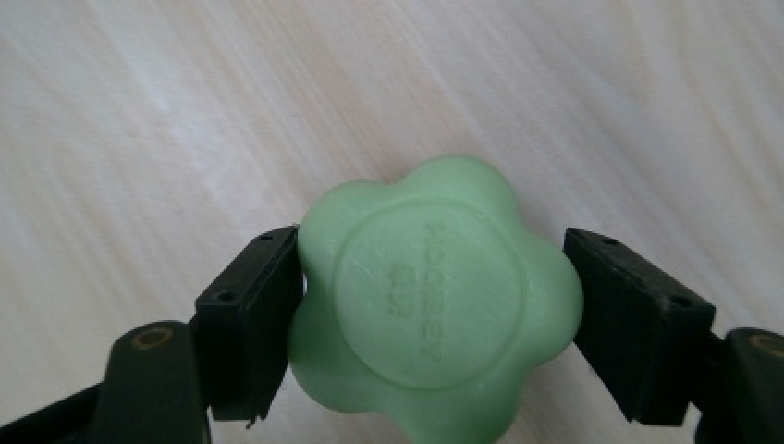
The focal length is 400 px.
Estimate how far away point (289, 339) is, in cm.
8.2
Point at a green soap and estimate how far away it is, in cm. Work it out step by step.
Location: (439, 309)
Opposite edges: (307, 286), (581, 312)
Size in the image = sqrt((581 - 307)**2 + (312 - 286)**2) = 275 px
Actual size ~ 5.3 cm
Distance = focal length * actual size / size in the image = 400 * 5.3 / 275 = 7.7 cm
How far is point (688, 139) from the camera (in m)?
0.12
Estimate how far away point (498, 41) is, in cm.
12.5
